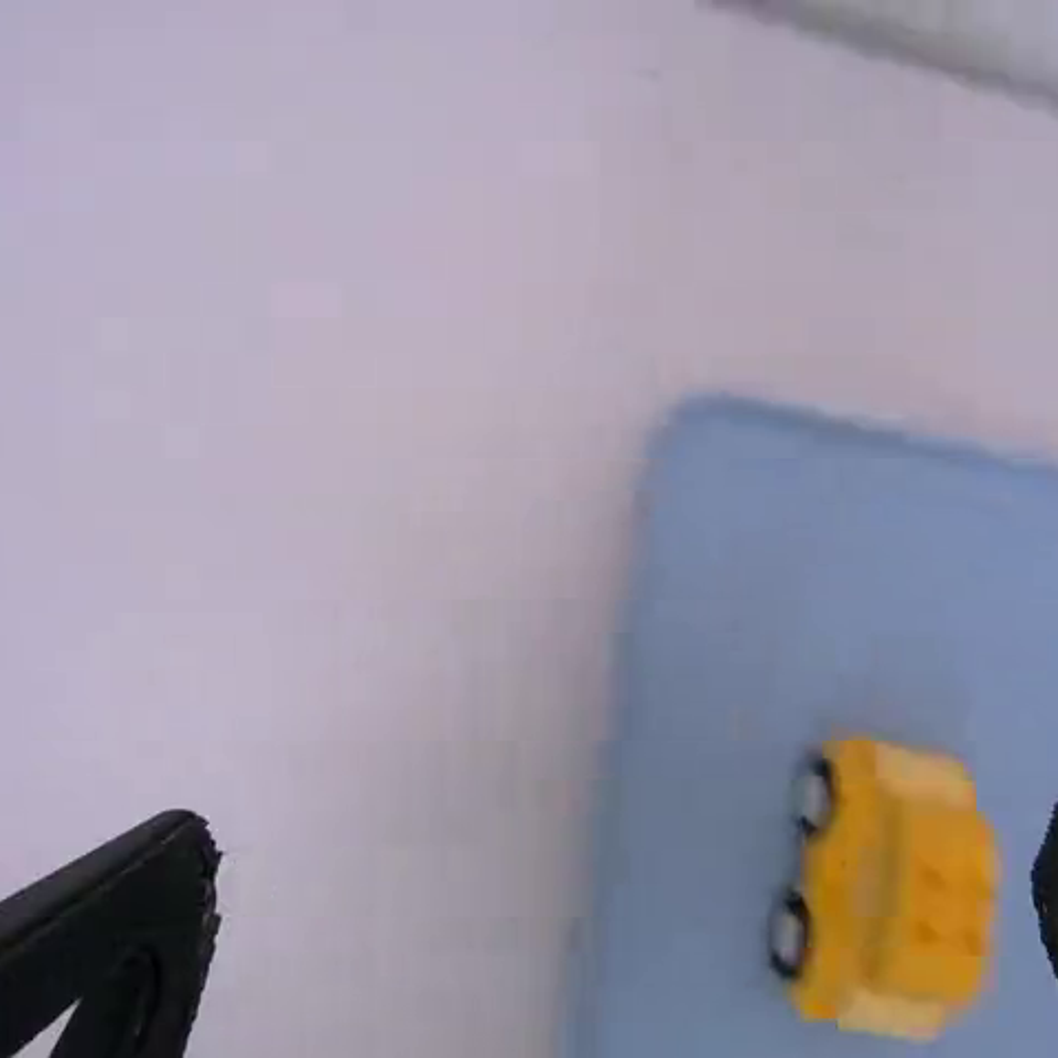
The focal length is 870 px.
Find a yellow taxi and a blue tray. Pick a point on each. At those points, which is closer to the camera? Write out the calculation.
Yellow taxi: pixel (904, 889), depth ≈ 26.9 cm
Blue tray: pixel (735, 505), depth ≈ 34.8 cm
Comparison: 26.9 < 34.8
Closer: yellow taxi
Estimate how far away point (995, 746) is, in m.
0.354
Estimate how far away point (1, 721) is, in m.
0.277
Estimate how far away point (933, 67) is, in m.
0.420
